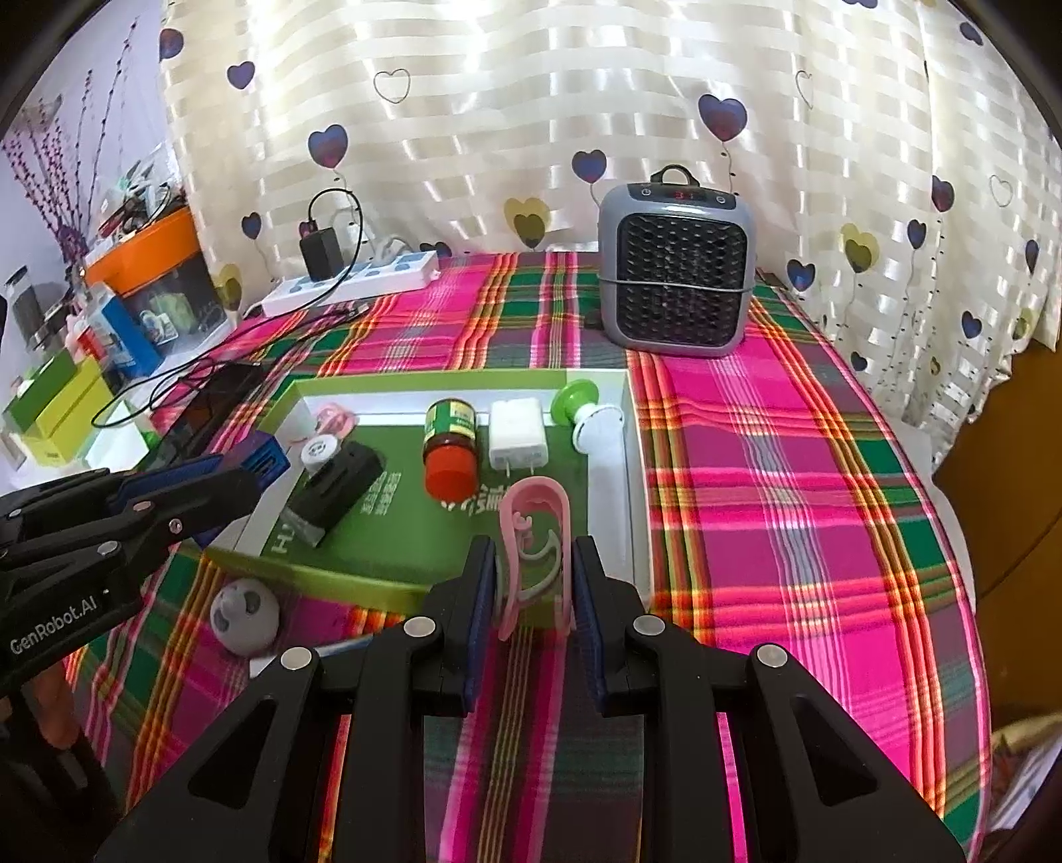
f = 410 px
(1) Sorting items by how far they are from the camera, closest first, does the pink clip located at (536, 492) come after the red cap located at (451, 471)?
Solution: no
(2) If some code reports x(the grey fan heater) < x(the red cap located at (451, 471)) for this photo, which way across the image, right or left, does its x-axis run?
Solution: left
(3) After turning the printed photo 360 degrees, which side of the grey fan heater is the red cap located at (451, 471) on, left or right?
Solution: left
(4) If the only one of the pink clip and the grey fan heater left unmoved is the one nearest the lens, is the pink clip left unmoved?
Solution: yes
(5) If you pan a magnifier downward starting at the photo's top edge, which of the grey fan heater or the pink clip does it pass over first?
Solution: the grey fan heater
